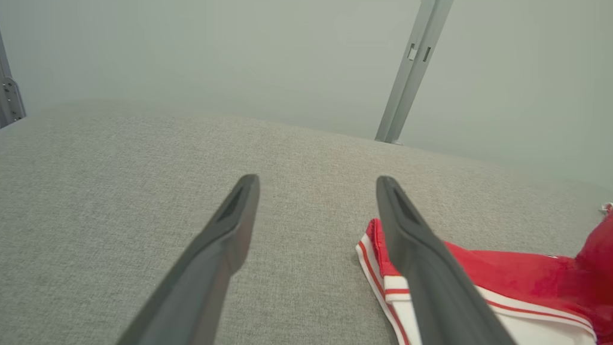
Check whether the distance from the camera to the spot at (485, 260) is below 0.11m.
Nope
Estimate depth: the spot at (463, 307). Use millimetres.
Its depth is about 60mm.
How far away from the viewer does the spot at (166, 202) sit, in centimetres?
Depth: 26.5cm.
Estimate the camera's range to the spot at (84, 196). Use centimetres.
It's 25.5cm away.
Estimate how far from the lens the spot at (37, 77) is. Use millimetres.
Roughly 715mm from the viewpoint.
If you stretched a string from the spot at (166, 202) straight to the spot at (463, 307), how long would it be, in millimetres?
About 260mm.
